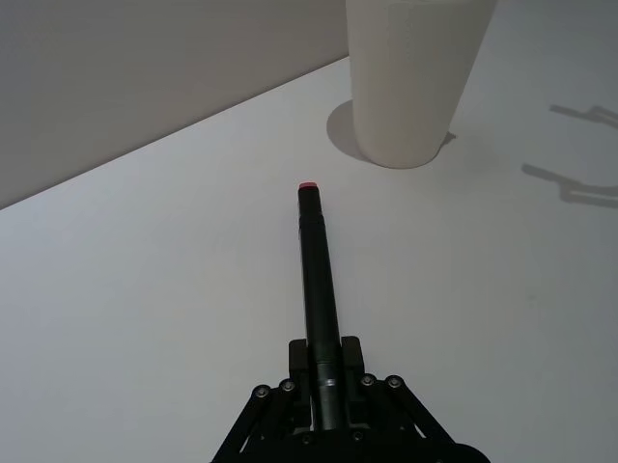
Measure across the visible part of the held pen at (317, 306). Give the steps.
True size ≈ 1.4 cm
Endpoints: (305, 307), (335, 305)
Size in pixels = sqrt((335 - 305)^2 + (307 - 305)^2) = 30 px
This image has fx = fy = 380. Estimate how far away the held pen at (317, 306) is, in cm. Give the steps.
Depth = focal length * true size / size in pixels = 380 * 1.4 / 30 = 17.7 cm
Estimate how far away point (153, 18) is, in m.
0.251
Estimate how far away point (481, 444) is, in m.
0.158
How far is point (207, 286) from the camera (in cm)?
21.2
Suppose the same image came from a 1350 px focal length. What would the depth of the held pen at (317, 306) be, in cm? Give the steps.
Depth = focal length * true size / size in pixels = 1350 * 1.4 / 30 = 63.0 cm
